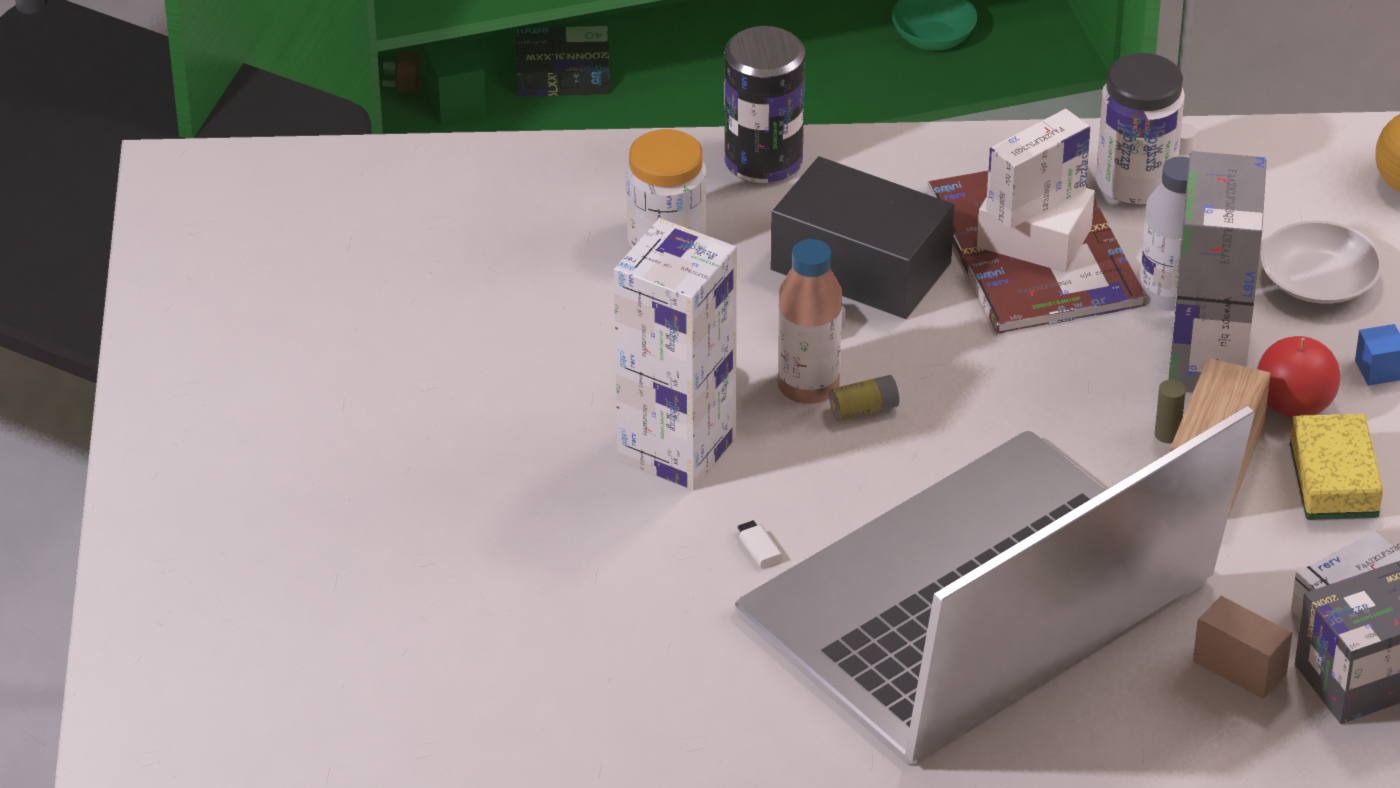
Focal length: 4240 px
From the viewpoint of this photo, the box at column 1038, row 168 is 11 feet away.
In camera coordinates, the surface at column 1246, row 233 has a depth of 11 feet.
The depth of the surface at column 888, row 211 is 11 feet.
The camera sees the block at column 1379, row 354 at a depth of 11 feet.
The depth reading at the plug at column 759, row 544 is 11 feet.
